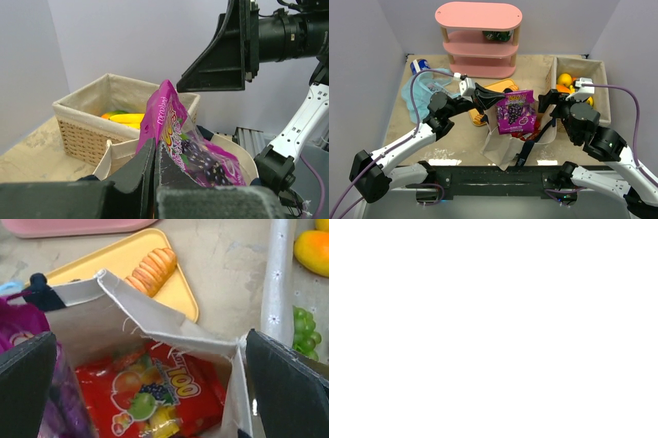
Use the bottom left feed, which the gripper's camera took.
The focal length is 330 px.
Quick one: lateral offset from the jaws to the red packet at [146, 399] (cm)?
left: 0.6
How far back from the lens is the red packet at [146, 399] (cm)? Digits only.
40.0
